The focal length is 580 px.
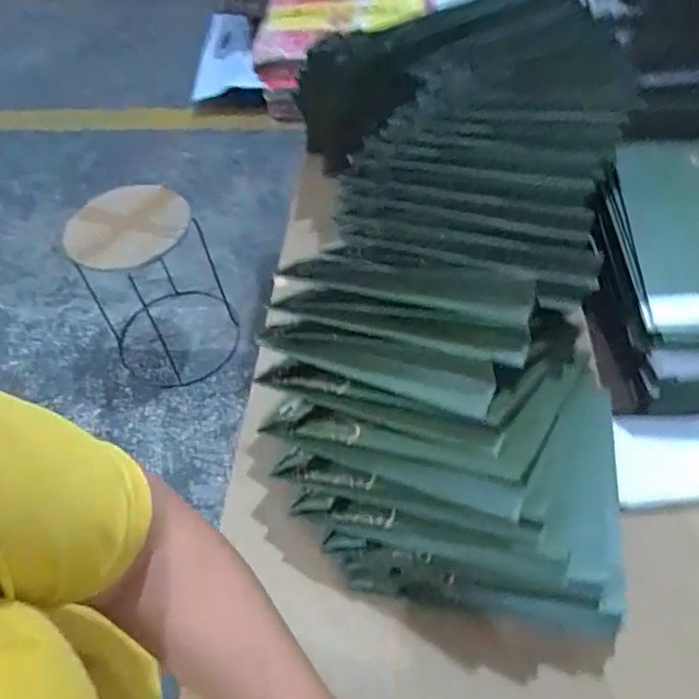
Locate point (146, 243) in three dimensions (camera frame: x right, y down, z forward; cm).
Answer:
(-42.7, -22.4, 121.8)

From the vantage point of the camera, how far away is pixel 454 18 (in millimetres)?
725

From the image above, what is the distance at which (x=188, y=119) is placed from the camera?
6.918 ft

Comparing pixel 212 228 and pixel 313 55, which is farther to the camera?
pixel 212 228

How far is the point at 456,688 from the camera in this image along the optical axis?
532 millimetres

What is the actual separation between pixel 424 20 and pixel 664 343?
491 millimetres

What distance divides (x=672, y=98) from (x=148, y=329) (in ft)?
4.198

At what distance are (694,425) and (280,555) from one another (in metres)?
0.486

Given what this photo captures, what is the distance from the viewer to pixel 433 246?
584 mm

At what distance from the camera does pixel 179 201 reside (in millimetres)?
1259

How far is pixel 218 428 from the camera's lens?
145.0 centimetres

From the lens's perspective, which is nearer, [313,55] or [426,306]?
[426,306]

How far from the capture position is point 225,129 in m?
1.959

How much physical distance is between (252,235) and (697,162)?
4.320 ft

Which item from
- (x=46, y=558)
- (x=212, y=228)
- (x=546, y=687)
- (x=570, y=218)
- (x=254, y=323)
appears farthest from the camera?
(x=212, y=228)

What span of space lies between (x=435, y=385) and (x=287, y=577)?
258 millimetres

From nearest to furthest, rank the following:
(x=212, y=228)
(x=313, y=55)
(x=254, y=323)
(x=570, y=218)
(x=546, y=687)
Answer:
(x=546, y=687)
(x=570, y=218)
(x=313, y=55)
(x=254, y=323)
(x=212, y=228)

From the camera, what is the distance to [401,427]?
0.511 m

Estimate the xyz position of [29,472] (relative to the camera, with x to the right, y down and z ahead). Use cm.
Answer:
(-14.5, 5.6, 26.1)

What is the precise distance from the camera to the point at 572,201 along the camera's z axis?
58.7 centimetres

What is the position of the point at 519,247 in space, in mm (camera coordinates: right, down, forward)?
(173, -103, 586)

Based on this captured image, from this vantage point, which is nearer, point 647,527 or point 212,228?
point 647,527

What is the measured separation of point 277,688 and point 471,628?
0.270 metres
